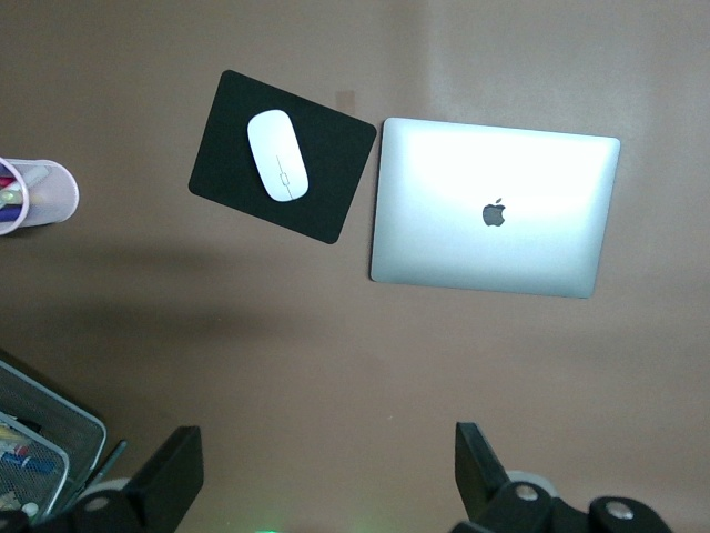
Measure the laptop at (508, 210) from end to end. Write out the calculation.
True size ≈ 30.0 cm
Edge pixels: (377, 198), (606, 220)
Apparent size = √((606 - 377)² + (220 - 198)²) = 230 px
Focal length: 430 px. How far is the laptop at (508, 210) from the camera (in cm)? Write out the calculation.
Distance from the camera = focal length · true size / apparent size = 430 · 30.0 / 230 = 56.1 cm
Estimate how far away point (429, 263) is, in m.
0.569
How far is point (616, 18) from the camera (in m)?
0.516
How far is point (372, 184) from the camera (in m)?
0.556
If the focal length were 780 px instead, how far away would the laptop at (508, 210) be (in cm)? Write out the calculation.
Distance from the camera = focal length · true size / apparent size = 780 · 30.0 / 230 = 101.7 cm
